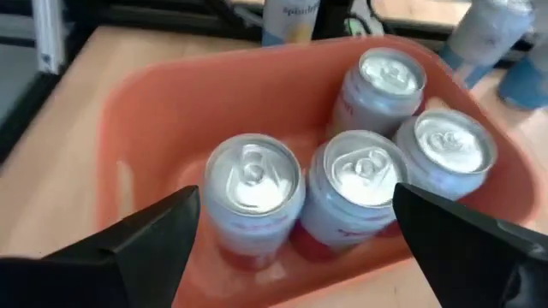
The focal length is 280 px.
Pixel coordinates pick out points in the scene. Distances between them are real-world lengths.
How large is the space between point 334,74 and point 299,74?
35mm

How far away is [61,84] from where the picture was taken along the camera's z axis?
1.141ft

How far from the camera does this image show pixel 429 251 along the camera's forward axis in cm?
8.8

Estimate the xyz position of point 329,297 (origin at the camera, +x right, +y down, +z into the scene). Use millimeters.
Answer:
(48, 126, 240)

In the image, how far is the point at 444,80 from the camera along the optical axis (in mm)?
236

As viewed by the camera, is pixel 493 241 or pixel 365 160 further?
pixel 365 160

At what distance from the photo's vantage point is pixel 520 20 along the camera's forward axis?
0.963ft

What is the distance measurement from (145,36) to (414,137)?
15.86 inches

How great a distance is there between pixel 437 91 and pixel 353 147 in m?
0.126

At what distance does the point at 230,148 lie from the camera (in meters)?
0.168

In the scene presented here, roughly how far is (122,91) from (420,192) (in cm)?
19.7

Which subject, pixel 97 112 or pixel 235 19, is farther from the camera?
pixel 235 19

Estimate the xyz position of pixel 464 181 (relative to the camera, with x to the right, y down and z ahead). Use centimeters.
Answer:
(12.2, 1.8, 17.6)

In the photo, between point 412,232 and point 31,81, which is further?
point 31,81

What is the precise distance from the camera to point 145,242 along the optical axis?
0.067m

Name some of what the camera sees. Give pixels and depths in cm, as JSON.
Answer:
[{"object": "orange bin", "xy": [171, 102], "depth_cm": 23.5}, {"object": "wooden table", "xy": [60, 171], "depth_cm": 28.5}]

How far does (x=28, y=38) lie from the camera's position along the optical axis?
365mm

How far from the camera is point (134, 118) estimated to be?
213mm
